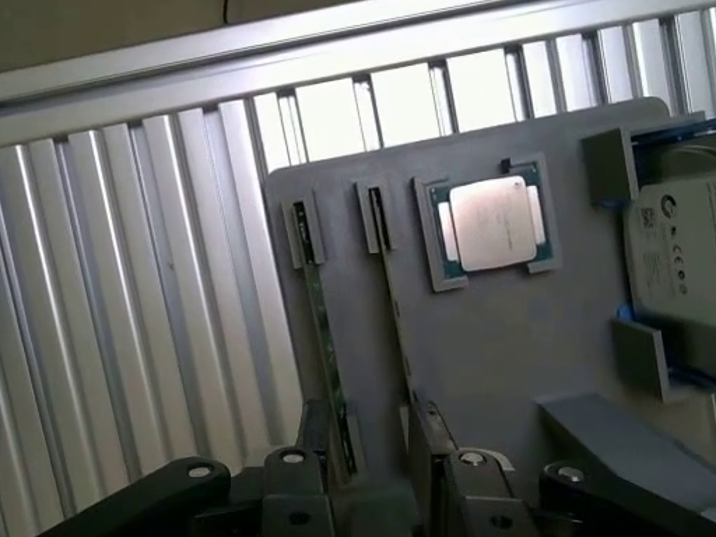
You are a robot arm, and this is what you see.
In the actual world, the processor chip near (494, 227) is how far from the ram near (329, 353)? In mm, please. My estimate is 101 millimetres.
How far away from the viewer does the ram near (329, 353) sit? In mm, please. Maybe 273 millimetres.
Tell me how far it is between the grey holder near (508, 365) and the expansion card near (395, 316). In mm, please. They're about 65 millimetres apart.
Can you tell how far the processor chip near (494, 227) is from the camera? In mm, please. It's 269 millimetres away.
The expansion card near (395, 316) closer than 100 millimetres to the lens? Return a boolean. False
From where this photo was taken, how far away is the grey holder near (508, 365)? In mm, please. About 289 millimetres.
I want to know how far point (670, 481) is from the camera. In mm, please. I'd say 191 millimetres.
